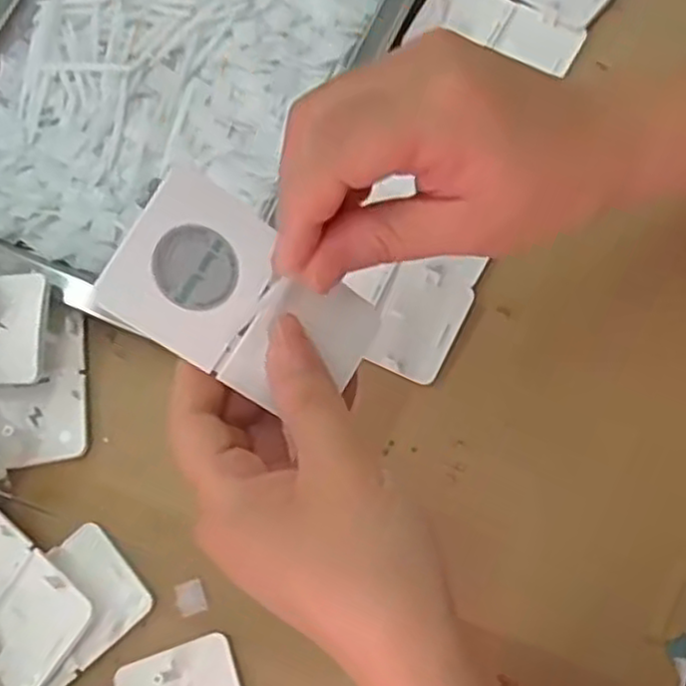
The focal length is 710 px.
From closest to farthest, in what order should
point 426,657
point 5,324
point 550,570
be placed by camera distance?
1. point 426,657
2. point 550,570
3. point 5,324

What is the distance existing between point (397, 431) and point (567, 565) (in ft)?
0.325

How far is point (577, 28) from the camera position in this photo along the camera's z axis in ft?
1.271

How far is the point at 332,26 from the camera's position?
1.328 ft

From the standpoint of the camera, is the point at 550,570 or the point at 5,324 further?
the point at 5,324

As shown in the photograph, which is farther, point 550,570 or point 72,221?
point 72,221

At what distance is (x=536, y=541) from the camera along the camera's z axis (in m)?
0.305

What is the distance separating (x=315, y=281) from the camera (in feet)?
0.775

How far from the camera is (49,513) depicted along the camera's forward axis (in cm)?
34.2

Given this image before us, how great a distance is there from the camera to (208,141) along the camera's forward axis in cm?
39.4

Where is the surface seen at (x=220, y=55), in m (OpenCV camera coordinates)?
(-0.061, -0.148, 0.413)

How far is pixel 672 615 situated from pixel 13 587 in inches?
11.47

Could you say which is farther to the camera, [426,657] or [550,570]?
[550,570]

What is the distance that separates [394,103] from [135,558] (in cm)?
23.1

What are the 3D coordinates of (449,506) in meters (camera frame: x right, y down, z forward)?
(0.049, 0.076, 0.313)

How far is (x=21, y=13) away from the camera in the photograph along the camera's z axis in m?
0.439

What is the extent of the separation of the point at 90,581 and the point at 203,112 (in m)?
0.243

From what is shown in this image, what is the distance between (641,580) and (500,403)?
0.102 metres

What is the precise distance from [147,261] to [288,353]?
51mm

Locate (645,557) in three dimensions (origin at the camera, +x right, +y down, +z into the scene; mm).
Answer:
(136, 96, 294)

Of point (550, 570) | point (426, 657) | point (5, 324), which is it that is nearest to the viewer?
point (426, 657)

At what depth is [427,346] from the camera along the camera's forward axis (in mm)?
339

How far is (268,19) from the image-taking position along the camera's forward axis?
416 millimetres
